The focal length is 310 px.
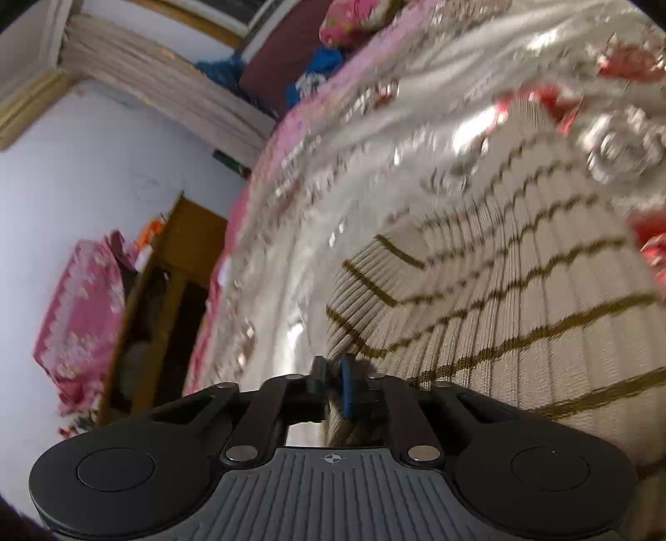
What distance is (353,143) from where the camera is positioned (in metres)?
0.428

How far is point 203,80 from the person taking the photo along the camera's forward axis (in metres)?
1.647

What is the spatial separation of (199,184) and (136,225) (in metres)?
0.583

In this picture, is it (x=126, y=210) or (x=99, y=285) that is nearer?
(x=99, y=285)

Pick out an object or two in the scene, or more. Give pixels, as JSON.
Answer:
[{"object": "garment", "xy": [520, 312]}]

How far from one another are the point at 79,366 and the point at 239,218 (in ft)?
3.480

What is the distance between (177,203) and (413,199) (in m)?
1.315

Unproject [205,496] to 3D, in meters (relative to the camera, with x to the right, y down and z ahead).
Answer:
(-0.023, 0.038, 0.043)

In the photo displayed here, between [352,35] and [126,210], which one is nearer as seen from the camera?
[352,35]

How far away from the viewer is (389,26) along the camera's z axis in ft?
2.216

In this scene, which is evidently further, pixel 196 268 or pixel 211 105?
pixel 211 105

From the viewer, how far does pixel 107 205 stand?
1.477 m

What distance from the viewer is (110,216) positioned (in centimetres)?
148.1

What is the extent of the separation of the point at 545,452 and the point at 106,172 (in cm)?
223.6

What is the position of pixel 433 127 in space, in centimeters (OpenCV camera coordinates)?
(10.9, -17.4, 29.7)

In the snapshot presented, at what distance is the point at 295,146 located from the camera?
0.738 meters

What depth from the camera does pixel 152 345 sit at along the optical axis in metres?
1.016

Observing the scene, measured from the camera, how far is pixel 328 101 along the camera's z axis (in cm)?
69.8
